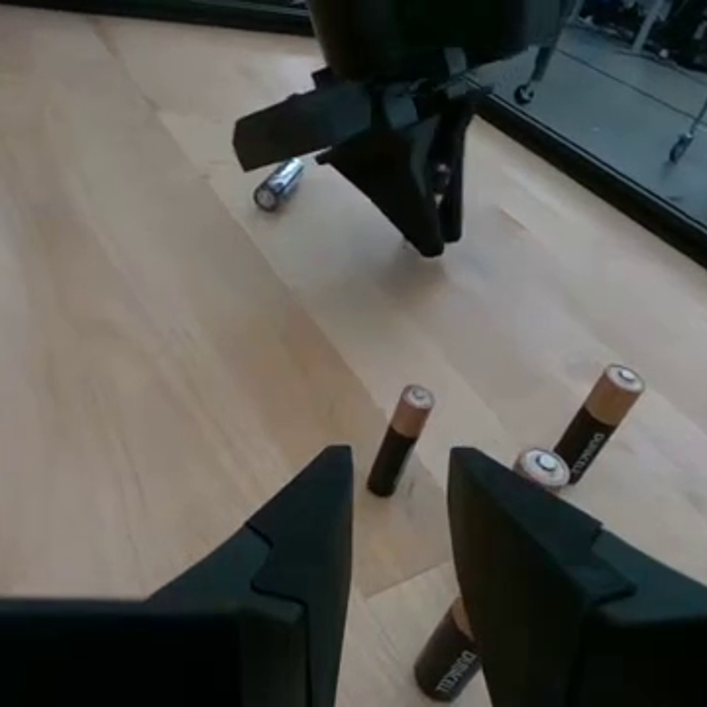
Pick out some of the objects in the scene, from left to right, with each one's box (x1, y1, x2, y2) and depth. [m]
- copper-top battery: [367, 385, 434, 497]; 0.182 m
- copper-top battery: [414, 597, 481, 701]; 0.149 m
- copper-top battery: [554, 365, 644, 483]; 0.204 m

